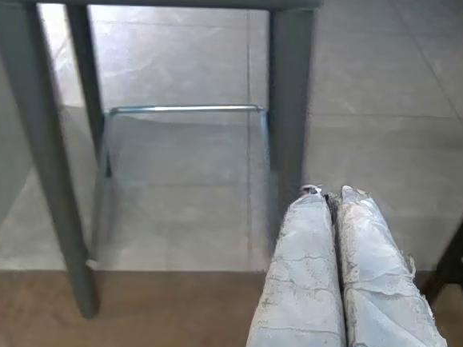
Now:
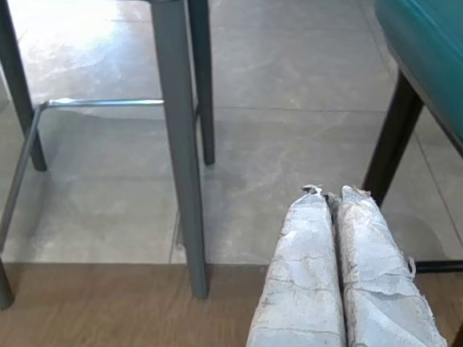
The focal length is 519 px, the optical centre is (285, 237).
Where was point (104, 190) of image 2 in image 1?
[173, 197]
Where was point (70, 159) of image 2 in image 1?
[135, 165]
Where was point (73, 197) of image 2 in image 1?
[144, 204]
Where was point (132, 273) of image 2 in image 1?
[213, 280]
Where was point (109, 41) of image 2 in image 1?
[153, 45]
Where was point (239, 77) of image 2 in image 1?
hidden
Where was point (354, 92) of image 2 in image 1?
[405, 96]
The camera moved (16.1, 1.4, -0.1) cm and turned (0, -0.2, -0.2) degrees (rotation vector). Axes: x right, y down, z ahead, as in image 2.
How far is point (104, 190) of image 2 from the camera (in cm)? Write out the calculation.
In image 1: (173, 197)
Lens distortion: small
Without the rotation = (173, 197) rotated by (0, 0.2, 0.2) degrees = (175, 197)
Disparity in x = 175 - 104 = 71 px
Pixels from centre = 175 - 285 = -110 px
Depth = (focal length * move right - pixels from centre * move ahead) / disparity = (519 * 16.1 - (-110) * (-0.1)) / 71 = (8355.9 - 11) / 71 = 8344.9 / 71 = 117.5 cm
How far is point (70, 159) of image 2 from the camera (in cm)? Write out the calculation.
In image 1: (135, 165)
Lens distortion: small
Without the rotation = (135, 165) rotated by (0, 0.2, 0.2) degrees = (137, 165)
Disparity in x = 137 - 70 = 67 px
Pixels from centre = 137 - 285 = -148 px
Depth = (focal length * move right - pixels from centre * move ahead) / disparity = (519 * 16.1 - (-148) * (-0.1)) / 67 = (8355.9 - 14.8) / 67 = 8341.1 / 67 = 124.5 cm
